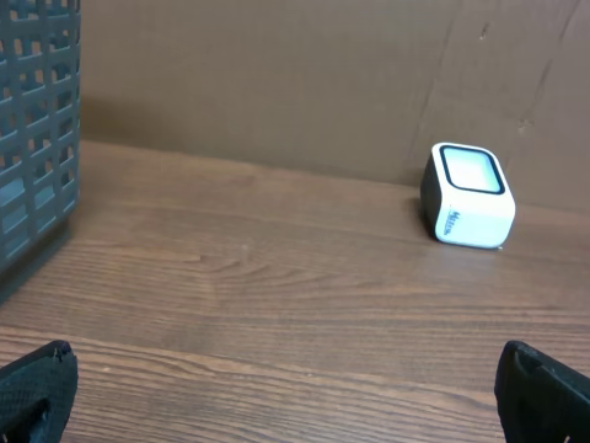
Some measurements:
the scanner at pixel (x=470, y=195) width, estimated (inches):
4.6
